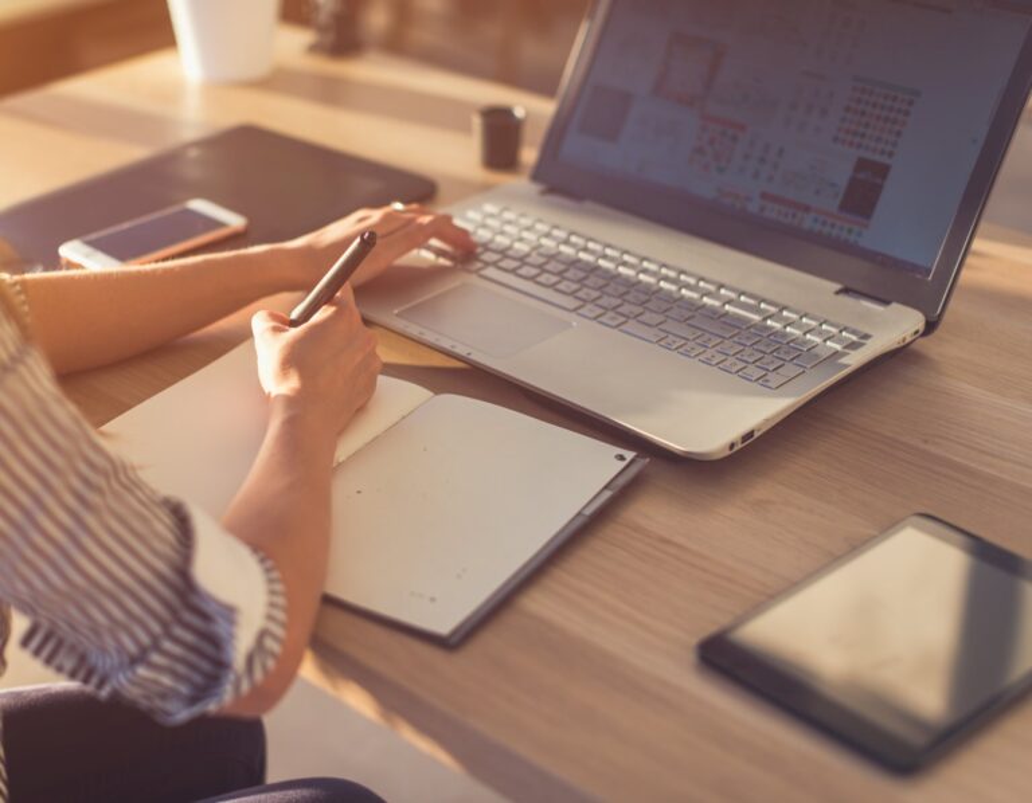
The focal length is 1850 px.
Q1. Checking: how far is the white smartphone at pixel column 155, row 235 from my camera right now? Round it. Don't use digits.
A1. One hundred thirty-five centimetres

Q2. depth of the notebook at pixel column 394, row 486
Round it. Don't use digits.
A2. One hundred seven centimetres

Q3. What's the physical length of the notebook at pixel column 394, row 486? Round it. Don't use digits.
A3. Twenty-eight centimetres

